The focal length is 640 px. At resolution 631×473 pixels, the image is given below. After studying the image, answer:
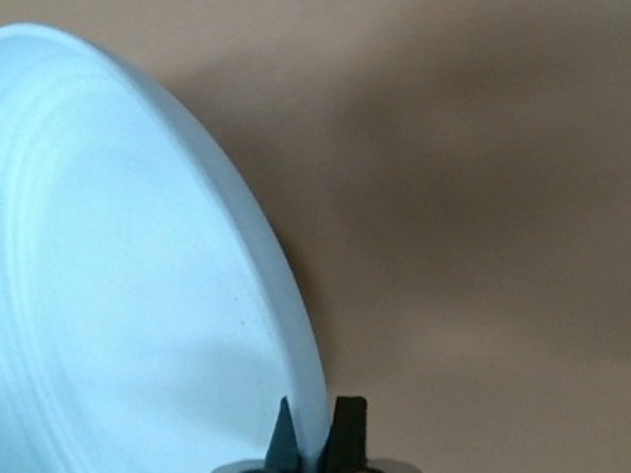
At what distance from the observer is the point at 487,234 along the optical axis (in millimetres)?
322

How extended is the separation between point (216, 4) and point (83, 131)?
181 mm

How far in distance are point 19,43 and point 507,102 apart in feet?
0.68

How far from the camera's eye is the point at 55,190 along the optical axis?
210mm

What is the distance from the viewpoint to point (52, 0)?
15.49 inches

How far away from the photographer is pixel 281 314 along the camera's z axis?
0.438 feet

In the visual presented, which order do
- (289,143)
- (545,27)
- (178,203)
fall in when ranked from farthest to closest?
(289,143)
(545,27)
(178,203)

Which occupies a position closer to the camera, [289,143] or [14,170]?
[14,170]

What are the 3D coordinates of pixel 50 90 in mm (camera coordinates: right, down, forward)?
(-75, -42, 187)

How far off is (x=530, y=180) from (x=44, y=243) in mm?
212

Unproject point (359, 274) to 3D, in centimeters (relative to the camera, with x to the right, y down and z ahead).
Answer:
(2.5, 2.1, 36.6)

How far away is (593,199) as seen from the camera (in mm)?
292

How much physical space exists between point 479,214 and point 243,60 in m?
0.15

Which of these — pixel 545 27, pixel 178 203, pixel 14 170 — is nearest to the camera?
pixel 178 203

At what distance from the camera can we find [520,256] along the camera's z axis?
1.048 ft

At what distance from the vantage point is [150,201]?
194mm

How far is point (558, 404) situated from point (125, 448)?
225 mm

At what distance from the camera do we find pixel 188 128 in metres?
0.15

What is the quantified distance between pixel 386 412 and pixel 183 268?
23.4cm

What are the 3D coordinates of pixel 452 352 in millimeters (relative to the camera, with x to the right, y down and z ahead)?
(77, 65, 358)

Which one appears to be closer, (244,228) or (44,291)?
(244,228)

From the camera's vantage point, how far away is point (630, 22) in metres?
0.26

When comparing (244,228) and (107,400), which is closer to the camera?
(244,228)
